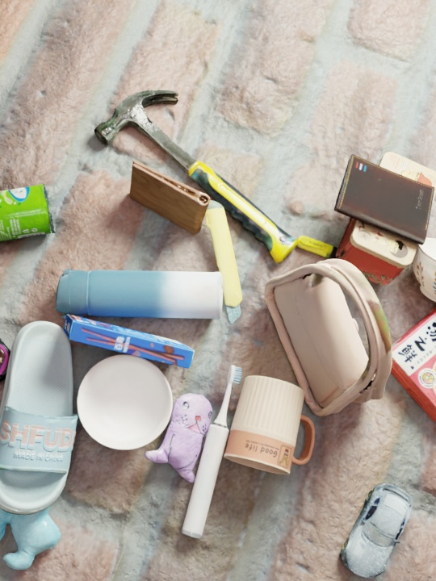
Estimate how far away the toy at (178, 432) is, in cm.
94.7
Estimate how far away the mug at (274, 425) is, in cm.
94.0
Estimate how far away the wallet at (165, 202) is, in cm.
100.0
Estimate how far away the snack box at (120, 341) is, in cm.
93.9
